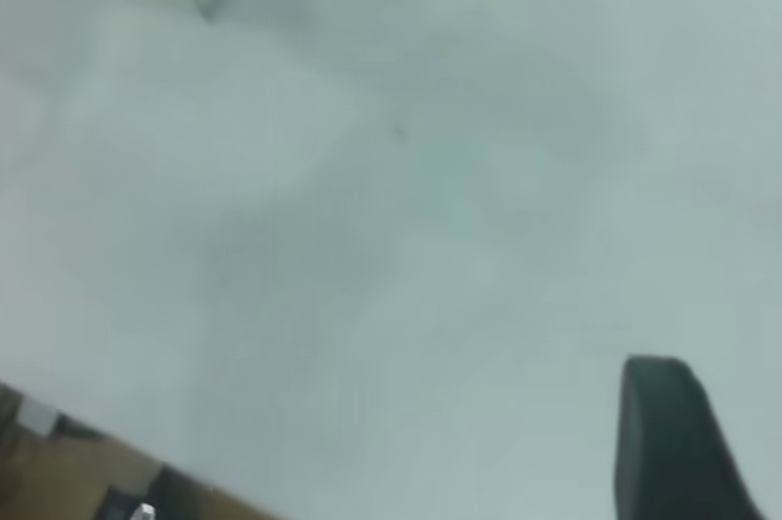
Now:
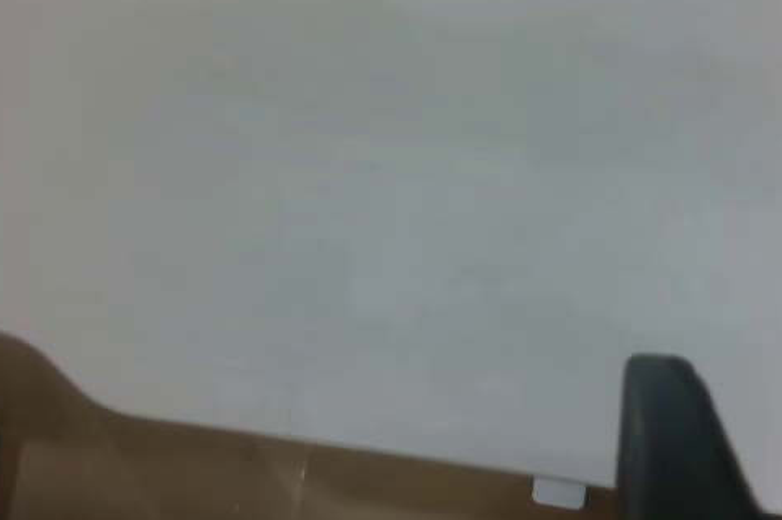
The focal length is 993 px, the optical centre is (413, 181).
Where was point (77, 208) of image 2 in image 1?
[379, 455]
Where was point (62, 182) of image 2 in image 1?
[372, 430]
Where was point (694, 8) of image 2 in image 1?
out of view
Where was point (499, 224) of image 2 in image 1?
out of view
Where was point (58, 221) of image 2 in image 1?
[362, 462]
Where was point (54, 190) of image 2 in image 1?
[365, 435]
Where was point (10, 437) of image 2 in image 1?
out of view
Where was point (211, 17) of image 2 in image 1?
[511, 323]
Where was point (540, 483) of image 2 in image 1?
out of view
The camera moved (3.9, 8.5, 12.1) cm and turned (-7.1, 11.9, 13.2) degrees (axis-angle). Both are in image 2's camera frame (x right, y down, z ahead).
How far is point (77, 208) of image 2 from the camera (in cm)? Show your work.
Same point in image 1: (379, 455)
Lens distortion: small
Corrected for the turn = (379, 455) rotated by (7.1, -11.9, -13.2) degrees = (223, 356)
Shift in y = 356 − 208 = 148 px
Pixels from centre = 356 − 181 = 175 px
Depth = (focal length × move down − pixels from centre × move ahead) ÷ shift = (993 × 8.5 − 175 × 12.1) ÷ 148 = (8440.5 − 2117.5) ÷ 148 = 6323 ÷ 148 = 42.7 cm
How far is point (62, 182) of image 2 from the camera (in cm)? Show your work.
Same point in image 1: (372, 430)
Lens distortion: small
Corrected for the turn = (372, 430) rotated by (7.1, -11.9, -13.2) degrees = (211, 334)
Shift in y = 334 − 182 = 152 px
Pixels from centre = 334 − 181 = 153 px
Depth = (focal length × move down − pixels from centre × move ahead) ÷ shift = (993 × 8.5 − 153 × 12.1) ÷ 152 = (8440.5 − 1851.3) ÷ 152 = 6589.2 ÷ 152 = 43.4 cm
